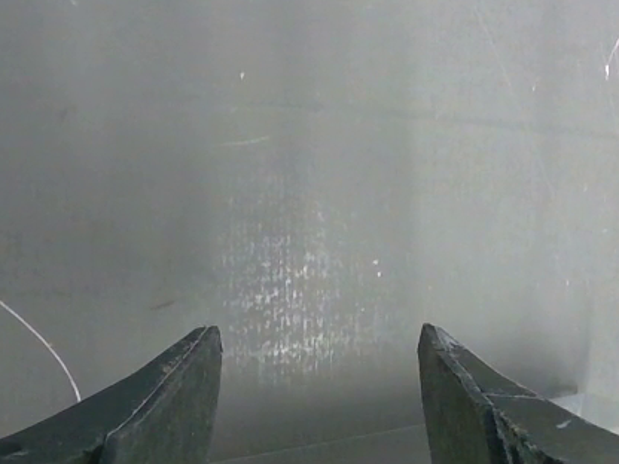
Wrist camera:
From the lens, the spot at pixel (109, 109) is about 18 cm away.
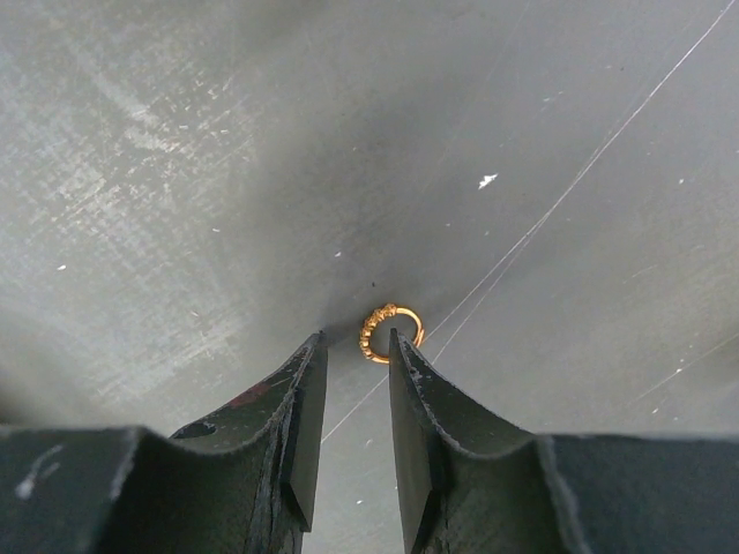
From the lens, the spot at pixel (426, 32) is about 12 cm away.
